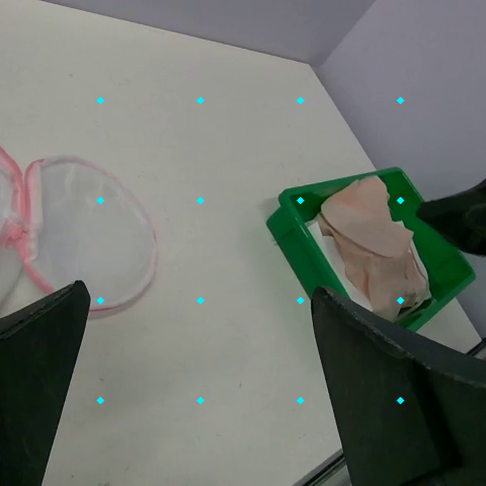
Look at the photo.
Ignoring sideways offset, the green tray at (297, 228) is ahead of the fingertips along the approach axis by 0.267 metres.
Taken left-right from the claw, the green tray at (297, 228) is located 0.111 metres to the right.
